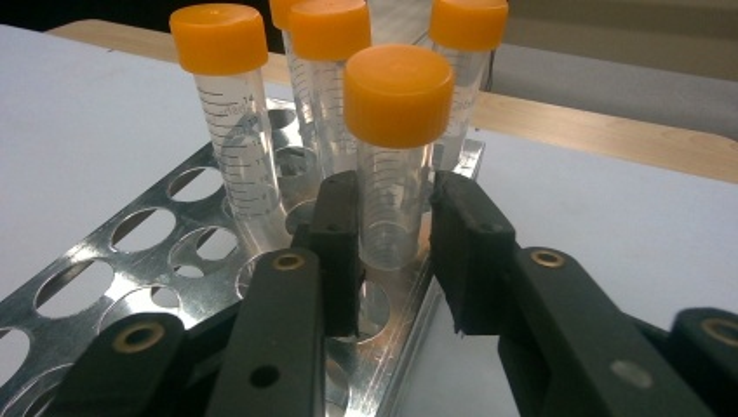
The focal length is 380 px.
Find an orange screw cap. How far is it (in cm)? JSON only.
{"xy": [467, 21], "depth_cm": 9.9}
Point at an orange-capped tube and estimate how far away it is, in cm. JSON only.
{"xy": [216, 30], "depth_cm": 8.1}
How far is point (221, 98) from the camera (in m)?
0.092
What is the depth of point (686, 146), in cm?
30.0
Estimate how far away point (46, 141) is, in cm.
28.4
